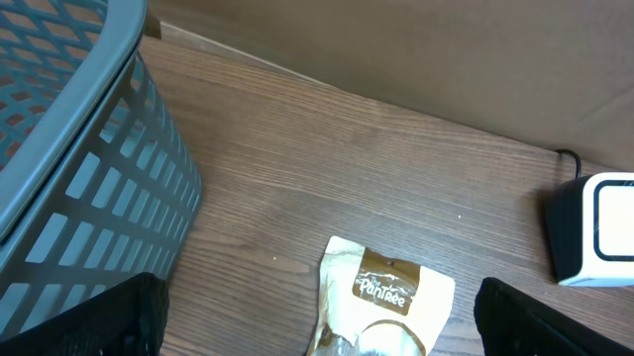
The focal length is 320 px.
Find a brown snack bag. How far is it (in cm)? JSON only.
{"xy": [386, 297], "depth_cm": 35.7}
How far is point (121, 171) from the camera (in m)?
0.21
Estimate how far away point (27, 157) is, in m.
0.13
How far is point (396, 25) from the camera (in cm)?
37.7
